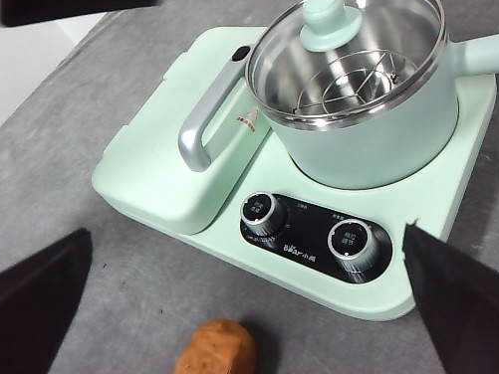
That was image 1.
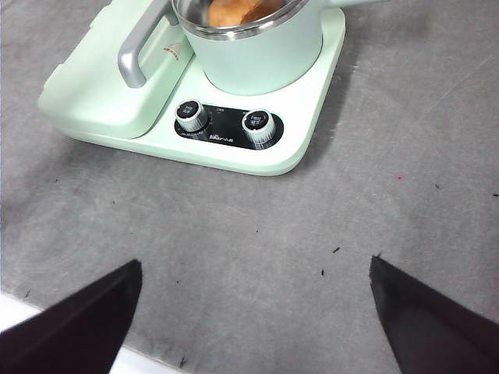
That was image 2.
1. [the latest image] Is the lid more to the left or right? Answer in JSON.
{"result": "left"}
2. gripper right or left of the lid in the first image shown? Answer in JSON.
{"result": "left"}
